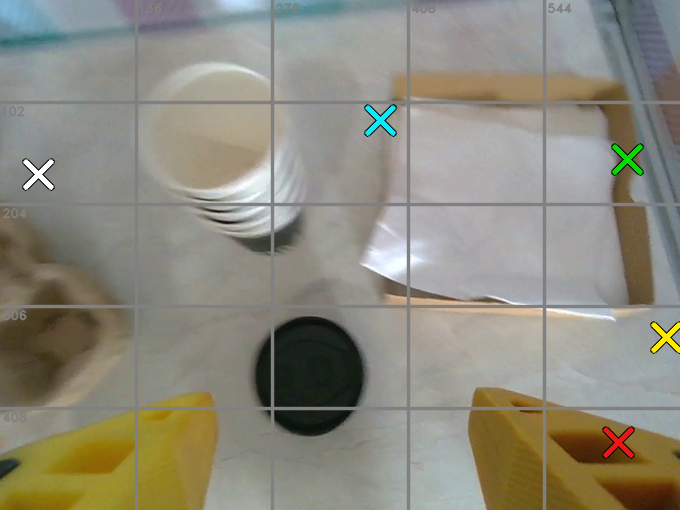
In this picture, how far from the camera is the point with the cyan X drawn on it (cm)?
44.4 cm
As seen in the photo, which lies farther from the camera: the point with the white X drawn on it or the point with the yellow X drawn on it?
the point with the white X drawn on it
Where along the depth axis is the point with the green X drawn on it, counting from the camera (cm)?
37.0 cm
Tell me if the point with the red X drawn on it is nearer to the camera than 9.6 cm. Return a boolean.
true
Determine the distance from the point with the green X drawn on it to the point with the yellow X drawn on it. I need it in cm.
16.3 cm
